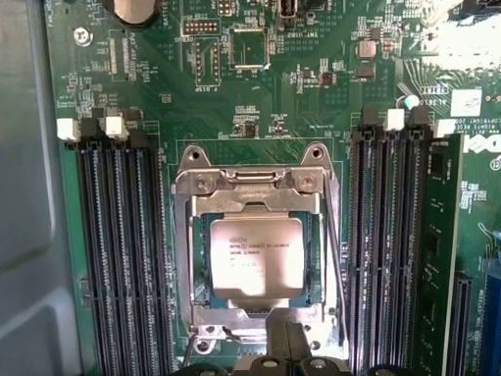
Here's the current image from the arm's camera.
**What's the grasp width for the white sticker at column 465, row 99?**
~1.3 cm

